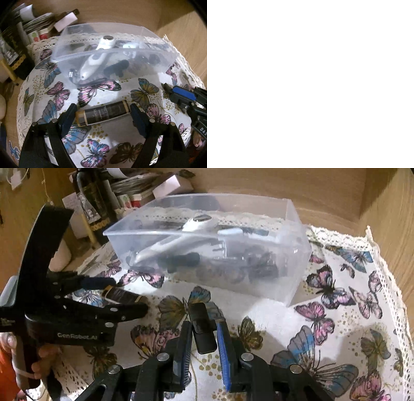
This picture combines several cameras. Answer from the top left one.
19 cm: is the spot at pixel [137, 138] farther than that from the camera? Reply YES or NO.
NO.
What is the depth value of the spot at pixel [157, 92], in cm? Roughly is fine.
Maybe 15 cm.
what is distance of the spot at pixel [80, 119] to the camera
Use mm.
The depth is 97 mm.
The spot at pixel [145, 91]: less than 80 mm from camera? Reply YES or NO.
NO.
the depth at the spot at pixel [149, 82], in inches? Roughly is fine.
It's roughly 6 in from the lens.
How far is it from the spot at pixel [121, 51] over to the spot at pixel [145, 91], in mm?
It's about 100 mm.
